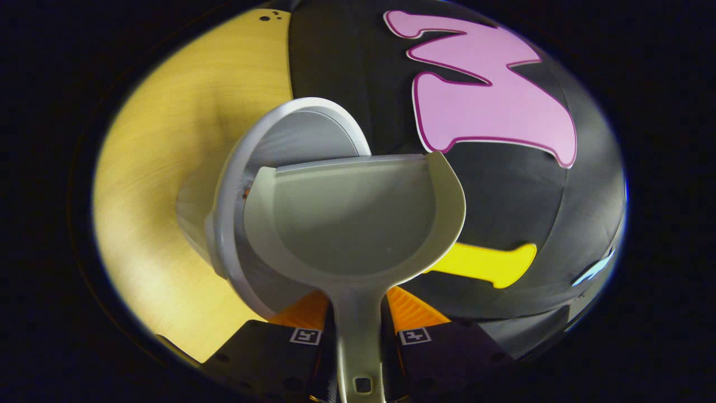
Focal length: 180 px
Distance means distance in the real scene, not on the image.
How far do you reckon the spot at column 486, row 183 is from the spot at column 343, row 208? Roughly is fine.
0.24 m.

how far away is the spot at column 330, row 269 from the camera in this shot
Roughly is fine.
0.15 m.

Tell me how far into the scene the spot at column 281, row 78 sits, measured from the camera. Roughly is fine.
0.38 m.

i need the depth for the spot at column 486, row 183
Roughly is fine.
0.24 m.

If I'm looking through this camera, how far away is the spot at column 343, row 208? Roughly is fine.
0.18 m.

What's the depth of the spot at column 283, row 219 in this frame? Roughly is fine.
0.17 m.

